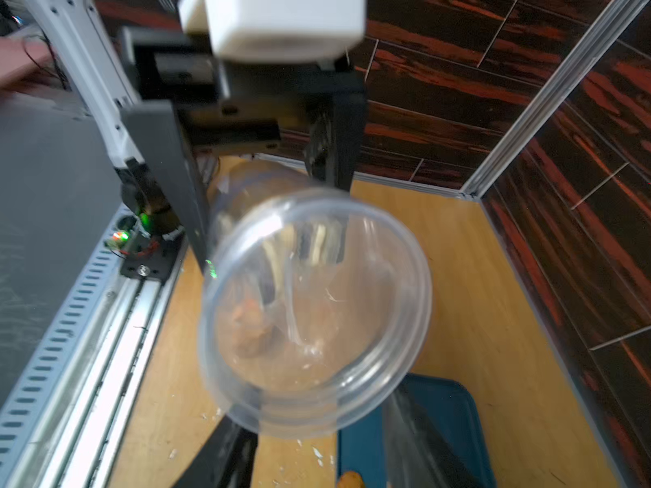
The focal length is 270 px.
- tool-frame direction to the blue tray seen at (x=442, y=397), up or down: down
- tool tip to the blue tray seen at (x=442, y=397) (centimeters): 42
